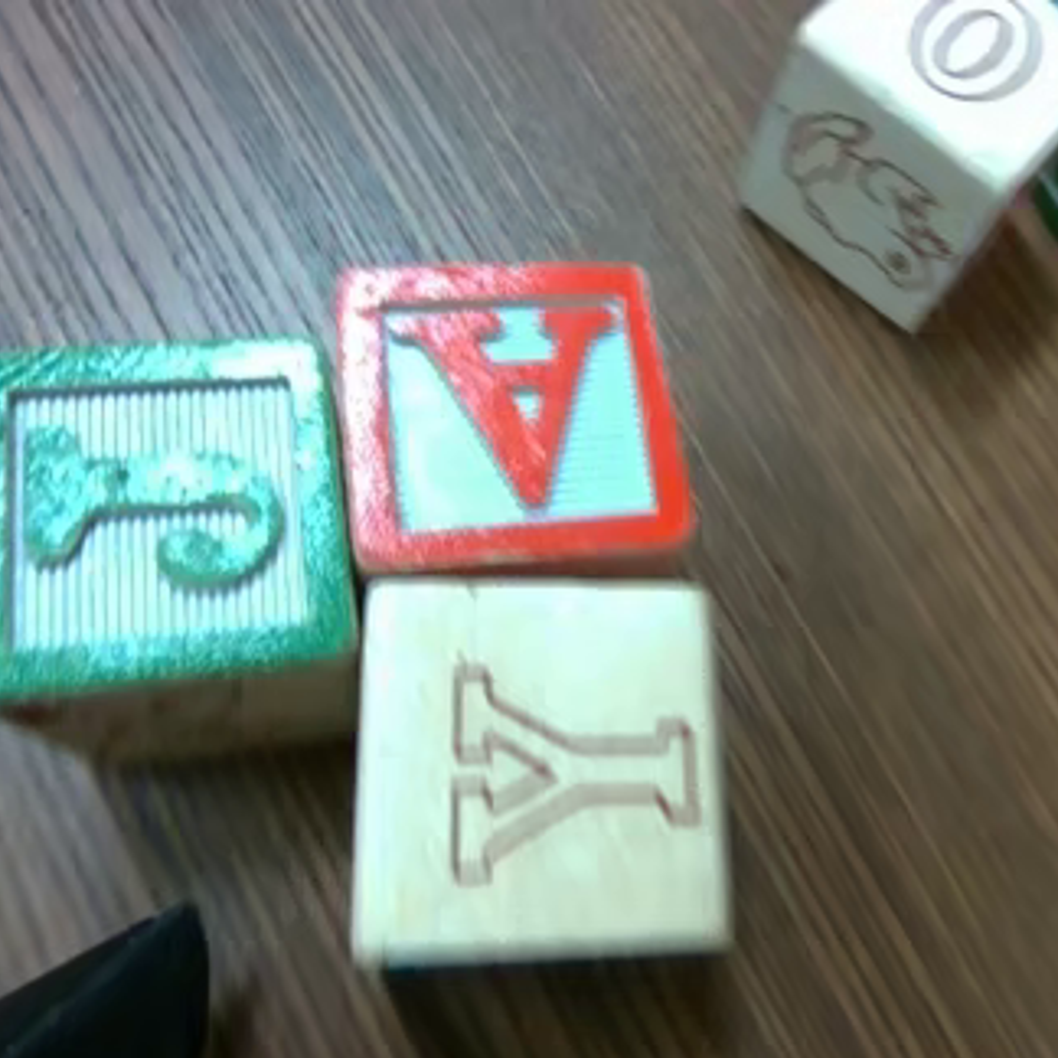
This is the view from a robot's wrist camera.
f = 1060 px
[request] Which side of the red-framed cube located at (511, 435), right or left in the image, would need padding to protect it from a sideways knock against the whitish block located at (932, 99)?
A) left
B) right
[reply] B)
[request] Suppose I mirror this picture across its vertical axis. Would the whitish block located at (932, 99) then appear on the right or left?
A) right
B) left
[reply] B)
